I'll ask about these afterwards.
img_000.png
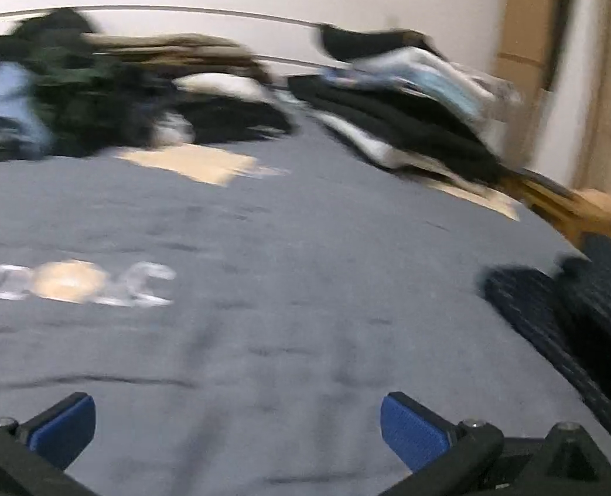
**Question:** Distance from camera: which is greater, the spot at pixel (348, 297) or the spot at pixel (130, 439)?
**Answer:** The spot at pixel (348, 297) is deeper.

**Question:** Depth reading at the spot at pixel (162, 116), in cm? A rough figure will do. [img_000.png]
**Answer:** Looks like 74cm.

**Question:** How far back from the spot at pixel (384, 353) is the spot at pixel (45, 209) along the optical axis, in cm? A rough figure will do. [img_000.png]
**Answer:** That's about 11cm.

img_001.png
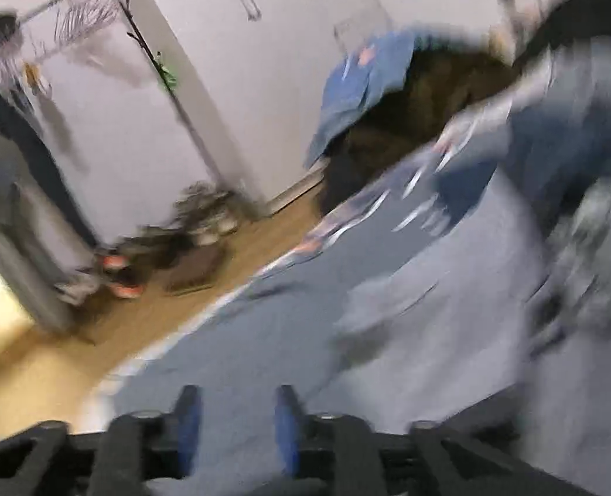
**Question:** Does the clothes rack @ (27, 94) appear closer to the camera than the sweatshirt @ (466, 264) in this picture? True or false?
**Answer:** False

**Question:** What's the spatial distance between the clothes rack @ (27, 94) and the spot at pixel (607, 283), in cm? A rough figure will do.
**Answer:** It comes to 224cm.

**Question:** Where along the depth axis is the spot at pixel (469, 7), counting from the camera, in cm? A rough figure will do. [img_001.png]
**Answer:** Roughly 178cm.

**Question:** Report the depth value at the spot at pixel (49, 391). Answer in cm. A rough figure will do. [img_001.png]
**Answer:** It's 157cm away.

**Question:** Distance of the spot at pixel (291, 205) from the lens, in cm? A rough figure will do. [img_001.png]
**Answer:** The spot at pixel (291, 205) sits about 213cm away.

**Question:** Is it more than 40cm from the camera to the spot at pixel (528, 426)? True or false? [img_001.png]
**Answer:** False

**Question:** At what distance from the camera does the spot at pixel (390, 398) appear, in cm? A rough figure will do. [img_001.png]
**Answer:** Close to 39cm.

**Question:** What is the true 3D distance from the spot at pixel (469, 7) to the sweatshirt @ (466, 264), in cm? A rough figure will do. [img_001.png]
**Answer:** That's roughly 196cm.

